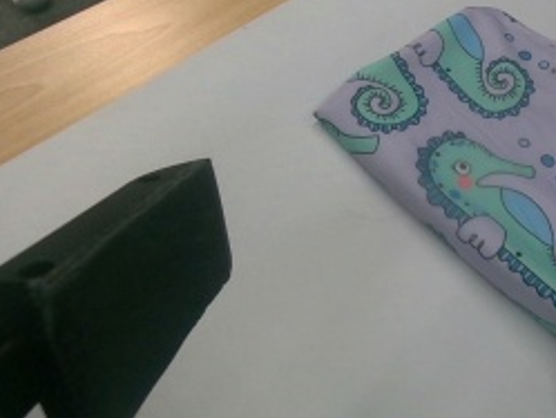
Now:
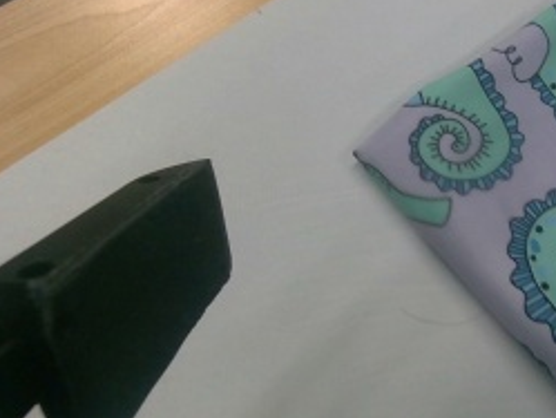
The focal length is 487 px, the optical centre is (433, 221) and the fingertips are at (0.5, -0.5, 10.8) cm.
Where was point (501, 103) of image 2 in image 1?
[412, 80]
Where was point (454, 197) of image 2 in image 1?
[380, 134]
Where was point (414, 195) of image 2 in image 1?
[354, 135]
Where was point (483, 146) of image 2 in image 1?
[400, 105]
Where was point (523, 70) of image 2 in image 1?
[427, 59]
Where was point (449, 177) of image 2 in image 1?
[377, 123]
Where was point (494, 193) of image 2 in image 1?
[407, 132]
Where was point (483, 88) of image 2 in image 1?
[400, 69]
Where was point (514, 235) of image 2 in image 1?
[421, 157]
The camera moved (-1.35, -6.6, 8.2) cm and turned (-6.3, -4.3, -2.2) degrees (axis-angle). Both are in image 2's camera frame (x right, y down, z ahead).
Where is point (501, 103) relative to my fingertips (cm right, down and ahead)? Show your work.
In image 1: (412, 80)
Lens distortion: small
Without the rotation = (412, 80) rotated by (6.3, 4.3, 2.2) degrees = (455, 20)
Disparity in y = 20 - 103 = -83 px
Pixels from centre = 20 - 221 = -201 px
Depth = (focal length · move down - pixels from centre · move ahead) / disparity = (487 · (-6.6) - (-201) · 8.2) / (-83) = (-3214.2 - (-1648.2)) / (-83) = -1566 / (-83) = 18.9 cm
Right of the camera = (x - centre x) · depth / focal length = (501 - 433) · 18.9 / 487 = 2.6 cm
Down from the camera = (y - centre y) · depth / focal length = (103 - 221) · 18.9 / 487 = -4.6 cm
From the fingertips = (right, down, depth) - fingertips = (2.6, -4.6, 18.9) - (0.5, -0.5, 10.8) = (2.1, -4.1, 8.1) cm
If I closed now, would that point be between the fingertips? no
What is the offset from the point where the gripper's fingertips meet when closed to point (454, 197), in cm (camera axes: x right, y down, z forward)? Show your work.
In image 1: (380, 134)
Lens distortion: small
Without the rotation = (380, 134) rotated by (6.3, 4.3, 2.2) degrees = (420, 77)
Disparity in y = 77 - 197 = -120 px
Pixels from centre = 77 - 221 = -144 px
Depth = (focal length · move down - pixels from centre · move ahead) / disparity = (487 · (-6.6) - (-144) · 8.2) / (-120) = (-3214.2 - (-1180.8)) / (-120) = -2033.4 / (-120) = 16.9 cm
Right of the camera = (x - centre x) · depth / focal length = (454 - 433) · 16.9 / 487 = 0.7 cm
Down from the camera = (y - centre y) · depth / focal length = (197 - 221) · 16.9 / 487 = -0.8 cm
From the fingertips = (right, down, depth) - fingertips = (0.7, -0.8, 16.9) - (0.5, -0.5, 10.8) = (0.2, -0.3, 6.1) cm
If I closed now, would that point be between the fingertips? no
